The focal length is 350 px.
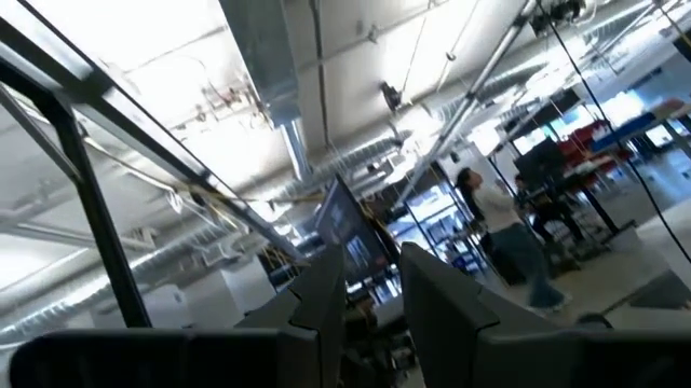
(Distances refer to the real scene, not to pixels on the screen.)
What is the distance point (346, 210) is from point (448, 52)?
331.4 cm

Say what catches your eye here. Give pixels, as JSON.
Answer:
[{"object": "person", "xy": [502, 233]}]

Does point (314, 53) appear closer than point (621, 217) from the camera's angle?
Yes

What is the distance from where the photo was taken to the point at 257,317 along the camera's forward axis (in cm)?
6.3

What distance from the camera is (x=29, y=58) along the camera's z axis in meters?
1.07

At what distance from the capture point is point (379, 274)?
1.23 metres

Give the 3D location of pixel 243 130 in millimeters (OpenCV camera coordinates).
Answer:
(-975, -639, 3447)

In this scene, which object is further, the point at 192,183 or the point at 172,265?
the point at 172,265

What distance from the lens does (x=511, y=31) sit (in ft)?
12.06

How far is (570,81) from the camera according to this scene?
5123 millimetres

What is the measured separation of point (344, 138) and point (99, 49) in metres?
3.04

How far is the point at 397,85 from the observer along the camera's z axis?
4.10m

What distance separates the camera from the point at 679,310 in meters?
2.13

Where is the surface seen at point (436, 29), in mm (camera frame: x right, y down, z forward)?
(930, -1638, 3425)

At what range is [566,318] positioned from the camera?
2895mm

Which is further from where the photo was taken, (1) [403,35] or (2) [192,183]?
(1) [403,35]

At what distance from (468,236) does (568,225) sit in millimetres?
1217

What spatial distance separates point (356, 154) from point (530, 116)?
2671 millimetres
